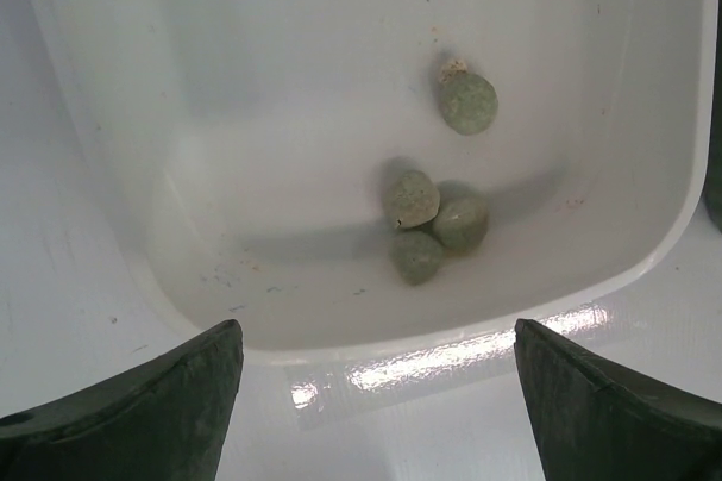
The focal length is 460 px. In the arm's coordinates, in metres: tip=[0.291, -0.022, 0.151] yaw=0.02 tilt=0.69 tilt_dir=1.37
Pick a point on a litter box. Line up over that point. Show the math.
Litter box: at (244, 117)
Spot straight below the gripper: (340, 260)
Error right in the picture ≈ -0.050 m
Error up in the picture ≈ 0.082 m
Picture right, in the arm's axes = (cos(yaw), sin(yaw)) = (cos(0.02), sin(0.02)) = (1.000, 0.020)
Picture up, in the arm's axes = (-sin(yaw), cos(yaw)) = (-0.020, 1.000)
Move = error right × picture right + error up × picture up = -0.050 × (1.000, 0.020) + 0.082 × (-0.020, 1.000) = (-0.052, 0.081) m
New position = tip + move = (0.291, -0.022) + (-0.052, 0.081) = (0.239, 0.059) m
Distance to move = √((-0.052)² + 0.081²) = 0.096 m
Lined up before the move (within 0.02 m)? 0.096 ≥ 0.02, so no
